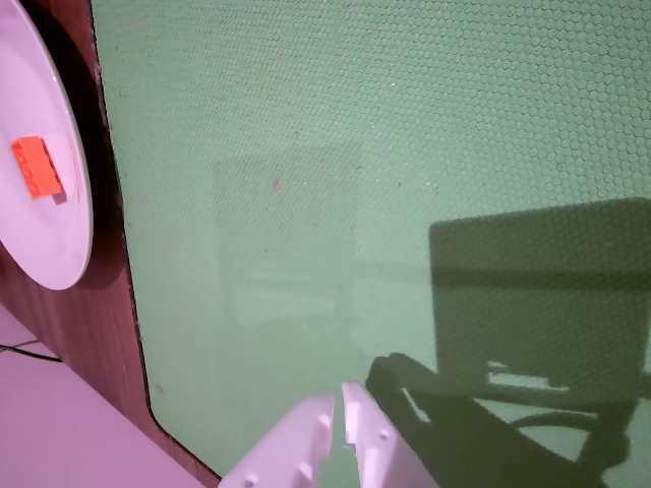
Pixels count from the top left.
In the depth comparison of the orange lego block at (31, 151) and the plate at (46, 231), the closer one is the orange lego block.
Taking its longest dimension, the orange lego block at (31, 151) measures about 4 centimeters.
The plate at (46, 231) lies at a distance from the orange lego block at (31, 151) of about 7 centimeters.
